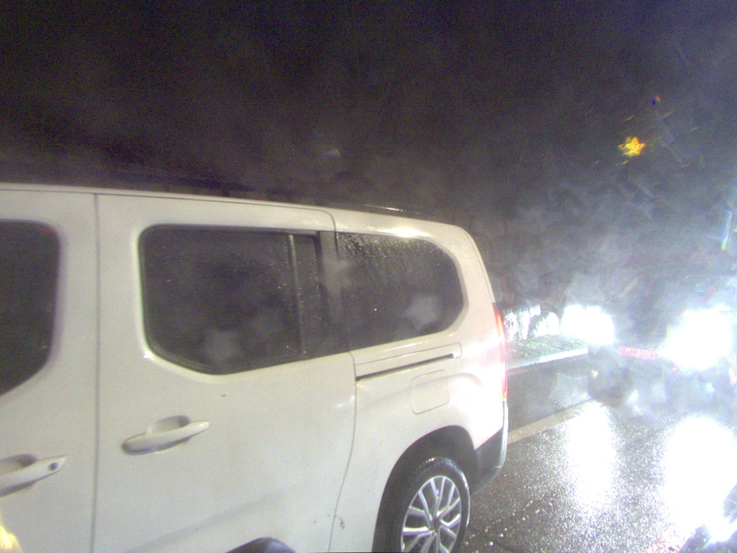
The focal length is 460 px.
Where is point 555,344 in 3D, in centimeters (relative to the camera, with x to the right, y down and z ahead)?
(360, 127, 882)

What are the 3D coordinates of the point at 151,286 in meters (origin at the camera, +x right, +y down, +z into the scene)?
(-0.65, 0.03, 1.38)

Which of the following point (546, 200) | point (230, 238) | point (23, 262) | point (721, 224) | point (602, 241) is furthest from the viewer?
point (721, 224)

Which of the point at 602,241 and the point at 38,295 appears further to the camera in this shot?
the point at 602,241

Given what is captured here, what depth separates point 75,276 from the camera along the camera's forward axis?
1321 mm

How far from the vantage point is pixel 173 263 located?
152cm

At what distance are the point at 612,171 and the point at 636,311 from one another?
1769cm

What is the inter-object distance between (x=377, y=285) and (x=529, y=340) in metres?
7.98

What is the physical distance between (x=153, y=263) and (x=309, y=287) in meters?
0.61

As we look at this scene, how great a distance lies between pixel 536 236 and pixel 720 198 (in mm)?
28932

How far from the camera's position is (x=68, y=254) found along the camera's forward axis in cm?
131

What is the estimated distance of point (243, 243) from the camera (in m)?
1.70

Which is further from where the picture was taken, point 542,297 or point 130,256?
point 542,297

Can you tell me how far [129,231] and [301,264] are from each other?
0.67 metres

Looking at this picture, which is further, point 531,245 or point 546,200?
point 546,200

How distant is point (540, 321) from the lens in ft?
32.5

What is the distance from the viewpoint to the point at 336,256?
193 cm

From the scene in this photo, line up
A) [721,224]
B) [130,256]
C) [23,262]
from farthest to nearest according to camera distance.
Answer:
1. [721,224]
2. [130,256]
3. [23,262]

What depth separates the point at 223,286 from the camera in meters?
1.60

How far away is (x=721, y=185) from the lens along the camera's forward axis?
1199 inches

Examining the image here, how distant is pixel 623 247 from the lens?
42.7 feet

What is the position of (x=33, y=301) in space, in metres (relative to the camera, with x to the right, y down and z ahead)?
(-0.95, 0.07, 1.30)

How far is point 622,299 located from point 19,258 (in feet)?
22.7
